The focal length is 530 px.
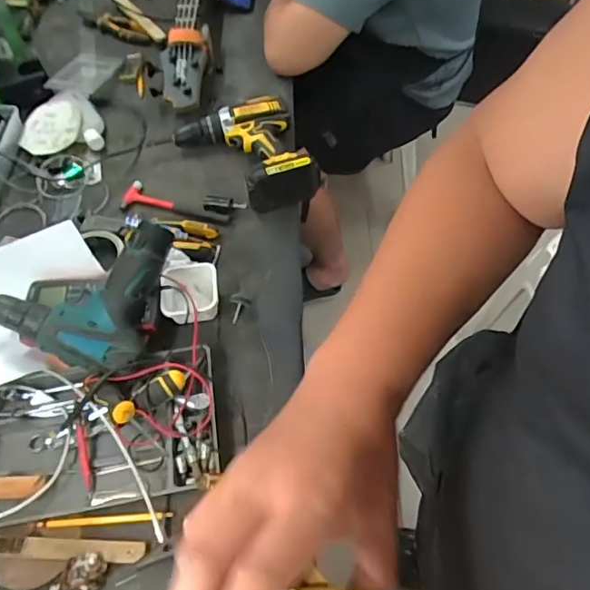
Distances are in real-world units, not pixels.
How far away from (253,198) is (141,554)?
1.574ft

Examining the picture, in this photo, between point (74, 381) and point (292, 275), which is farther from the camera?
point (292, 275)

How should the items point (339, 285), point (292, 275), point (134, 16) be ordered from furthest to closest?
point (339, 285) > point (134, 16) > point (292, 275)

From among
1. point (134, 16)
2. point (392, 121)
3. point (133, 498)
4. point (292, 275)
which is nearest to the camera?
point (133, 498)

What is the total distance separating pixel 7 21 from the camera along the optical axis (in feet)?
3.362

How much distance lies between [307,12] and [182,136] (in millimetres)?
327

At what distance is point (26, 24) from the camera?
1.102m

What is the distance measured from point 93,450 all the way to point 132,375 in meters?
0.100

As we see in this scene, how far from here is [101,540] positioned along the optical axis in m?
0.592

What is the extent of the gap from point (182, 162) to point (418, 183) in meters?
0.599

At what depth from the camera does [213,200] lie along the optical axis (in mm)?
823

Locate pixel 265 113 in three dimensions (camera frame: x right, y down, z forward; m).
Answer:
(-0.050, -0.306, 0.890)

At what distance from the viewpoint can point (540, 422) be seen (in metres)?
0.272

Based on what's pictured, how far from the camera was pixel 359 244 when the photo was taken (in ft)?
5.052

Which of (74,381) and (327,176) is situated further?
(327,176)

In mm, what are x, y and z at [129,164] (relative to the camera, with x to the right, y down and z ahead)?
(-280, -222, 908)

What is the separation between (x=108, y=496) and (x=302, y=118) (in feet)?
2.710

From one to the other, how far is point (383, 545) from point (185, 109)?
2.630 ft

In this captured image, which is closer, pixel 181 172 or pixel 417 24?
pixel 181 172

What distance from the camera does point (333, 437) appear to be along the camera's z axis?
11.77 inches

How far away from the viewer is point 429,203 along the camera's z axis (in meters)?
0.402

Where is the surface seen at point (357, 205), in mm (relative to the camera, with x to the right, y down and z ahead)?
(168, -241, 1416)

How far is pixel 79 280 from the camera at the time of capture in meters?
0.745
